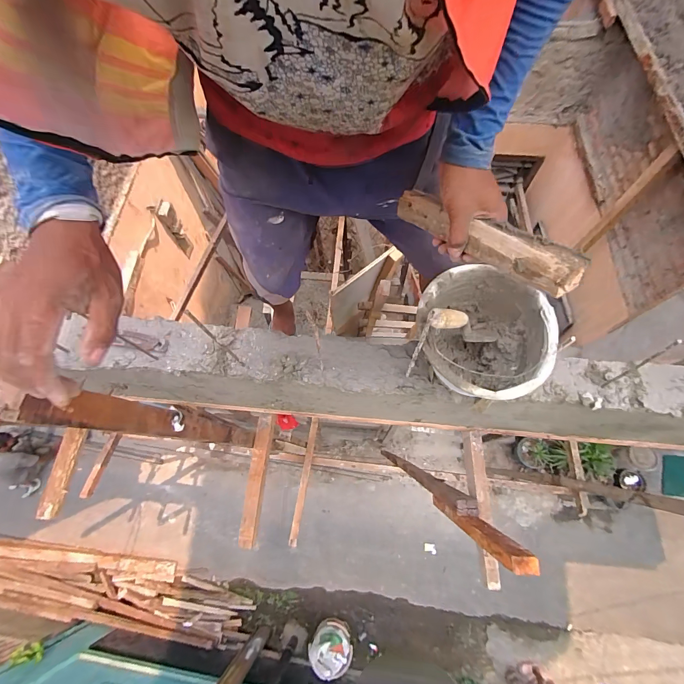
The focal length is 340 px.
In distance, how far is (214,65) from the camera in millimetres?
248

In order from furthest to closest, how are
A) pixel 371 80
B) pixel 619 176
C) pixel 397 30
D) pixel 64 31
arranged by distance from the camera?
pixel 619 176
pixel 64 31
pixel 371 80
pixel 397 30

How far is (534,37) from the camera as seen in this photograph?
12.86 inches

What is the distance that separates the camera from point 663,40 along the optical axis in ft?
4.950

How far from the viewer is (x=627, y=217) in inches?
74.54

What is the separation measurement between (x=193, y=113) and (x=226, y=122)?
66 millimetres

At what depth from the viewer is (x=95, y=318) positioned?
0.966 feet

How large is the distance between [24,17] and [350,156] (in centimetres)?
33.4

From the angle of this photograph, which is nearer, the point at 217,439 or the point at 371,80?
the point at 371,80

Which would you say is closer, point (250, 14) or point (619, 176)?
point (250, 14)

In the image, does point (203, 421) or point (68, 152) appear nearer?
point (68, 152)

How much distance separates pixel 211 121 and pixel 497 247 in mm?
454

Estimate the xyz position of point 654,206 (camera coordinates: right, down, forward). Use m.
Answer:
(1.611, -0.697, 1.755)

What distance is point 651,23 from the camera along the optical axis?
157.5 centimetres

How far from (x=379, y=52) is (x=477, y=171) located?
0.218 m

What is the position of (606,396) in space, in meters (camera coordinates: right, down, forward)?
(0.554, 0.114, 0.713)

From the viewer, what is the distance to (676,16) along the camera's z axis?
1.450 m

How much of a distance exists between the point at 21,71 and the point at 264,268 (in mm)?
425

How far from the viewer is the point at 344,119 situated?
1.002ft

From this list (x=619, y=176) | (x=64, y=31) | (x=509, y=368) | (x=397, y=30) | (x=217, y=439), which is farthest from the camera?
(x=619, y=176)

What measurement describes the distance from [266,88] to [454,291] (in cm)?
53.1

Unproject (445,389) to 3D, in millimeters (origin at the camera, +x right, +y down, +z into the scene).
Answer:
(222, 102, 728)

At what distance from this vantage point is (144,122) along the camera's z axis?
436mm
